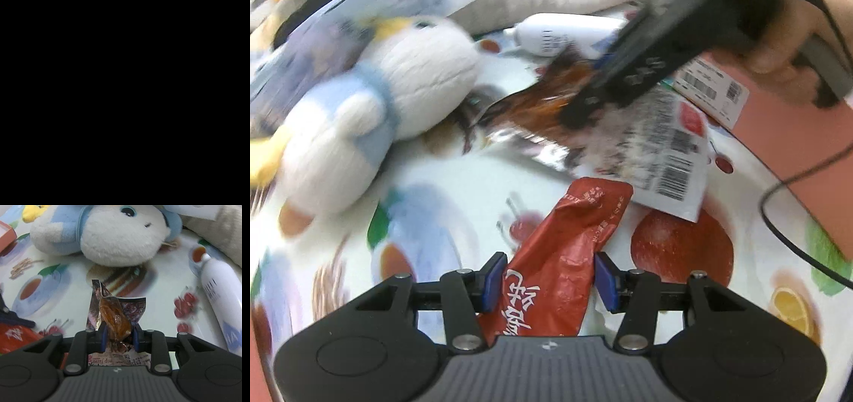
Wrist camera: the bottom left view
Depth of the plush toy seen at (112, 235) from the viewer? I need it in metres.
0.167
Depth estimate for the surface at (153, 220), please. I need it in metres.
0.161
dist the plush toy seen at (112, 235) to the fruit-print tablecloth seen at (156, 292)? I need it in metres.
0.102
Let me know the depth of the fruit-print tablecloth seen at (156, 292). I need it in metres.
0.214
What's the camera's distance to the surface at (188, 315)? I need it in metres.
0.195
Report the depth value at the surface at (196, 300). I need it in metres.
0.205
